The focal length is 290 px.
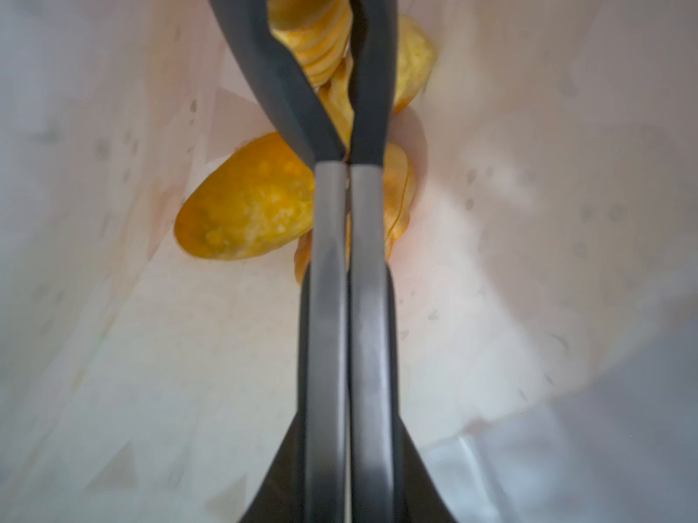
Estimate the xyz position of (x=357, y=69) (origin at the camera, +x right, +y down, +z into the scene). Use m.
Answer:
(0.002, -0.048, 0.078)

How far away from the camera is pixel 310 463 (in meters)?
0.059

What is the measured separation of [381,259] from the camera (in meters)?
0.070

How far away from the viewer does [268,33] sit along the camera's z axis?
72mm

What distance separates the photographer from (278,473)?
0.068 m

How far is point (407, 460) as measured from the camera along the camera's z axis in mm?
70

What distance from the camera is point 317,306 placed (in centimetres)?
6.4

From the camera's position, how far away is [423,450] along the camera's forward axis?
8.86 inches

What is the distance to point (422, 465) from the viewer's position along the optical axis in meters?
0.071

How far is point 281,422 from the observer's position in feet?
0.735

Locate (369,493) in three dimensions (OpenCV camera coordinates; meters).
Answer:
(0.004, 0.042, 0.058)

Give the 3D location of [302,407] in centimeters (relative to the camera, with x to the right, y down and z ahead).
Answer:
(-1.0, 2.8, 6.2)
